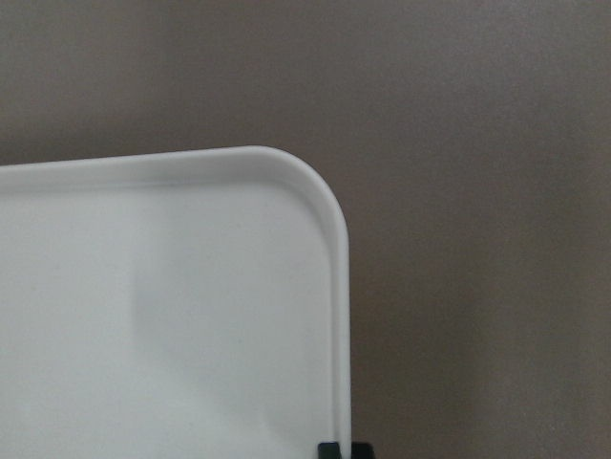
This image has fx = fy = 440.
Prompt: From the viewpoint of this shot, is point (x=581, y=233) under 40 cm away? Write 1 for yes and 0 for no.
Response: 1

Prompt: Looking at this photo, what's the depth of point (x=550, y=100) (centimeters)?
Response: Roughly 21.1 cm

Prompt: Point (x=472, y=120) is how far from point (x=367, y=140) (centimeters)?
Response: Roughly 5.2 cm

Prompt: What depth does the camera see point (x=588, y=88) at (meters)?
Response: Roughly 0.208 m

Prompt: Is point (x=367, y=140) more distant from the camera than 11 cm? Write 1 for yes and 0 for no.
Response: 1

